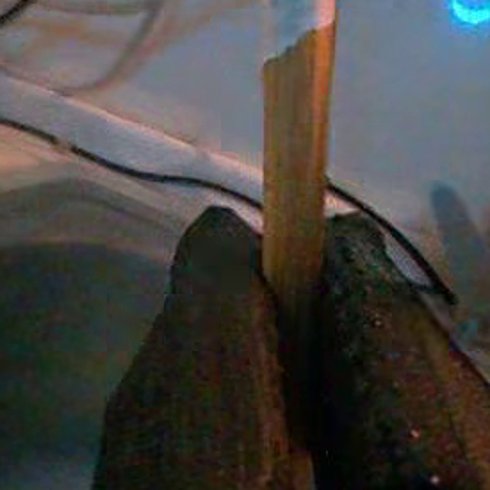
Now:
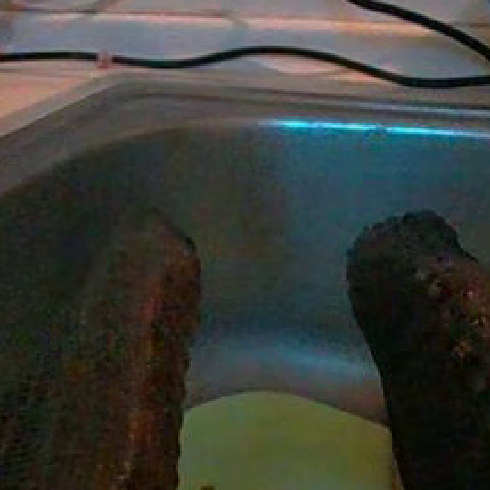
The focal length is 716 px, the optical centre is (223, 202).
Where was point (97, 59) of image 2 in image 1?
[55, 142]
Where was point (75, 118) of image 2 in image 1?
[12, 204]
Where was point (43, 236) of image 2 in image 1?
out of view
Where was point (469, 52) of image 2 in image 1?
[406, 255]
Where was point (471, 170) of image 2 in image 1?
hidden
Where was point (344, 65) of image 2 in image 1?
hidden
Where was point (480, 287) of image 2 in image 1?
on the gripper
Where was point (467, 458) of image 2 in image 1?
on the gripper
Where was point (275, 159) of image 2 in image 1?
hidden
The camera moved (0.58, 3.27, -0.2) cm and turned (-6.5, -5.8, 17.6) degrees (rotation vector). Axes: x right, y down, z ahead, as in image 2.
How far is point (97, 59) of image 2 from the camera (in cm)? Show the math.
Match in image 1: (55, 142)
Lens distortion: small
Without the rotation = (55, 142) rotated by (6.5, 5.8, -17.6) degrees = (105, 105)
Parallax in y = 105 − 59 = 46 px
Pixels from centre = 105 − 202 = -97 px
Depth = (focal length × move down − pixels from centre × move ahead) / parallax = (716 × 3.27 − (-97) × (-0.2)) / 46 = (2341.32 − 19.4) / 46 = 2321.92 / 46 = 50.5 cm
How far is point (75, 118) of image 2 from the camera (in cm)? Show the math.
Match in image 1: (12, 204)
Lens distortion: small
Without the rotation = (12, 204) rotated by (6.5, 5.8, -17.6) degrees = (85, 176)
Parallax in y = 176 − 118 = 58 px
Pixels from centre = 176 − 202 = -26 px
Depth = (focal length × move down − pixels from centre × move ahead) / parallax = (716 × 3.27 − (-26) × (-0.2)) / 58 = (2341.32 − 5.2) / 58 = 2336.12 / 58 = 40.3 cm
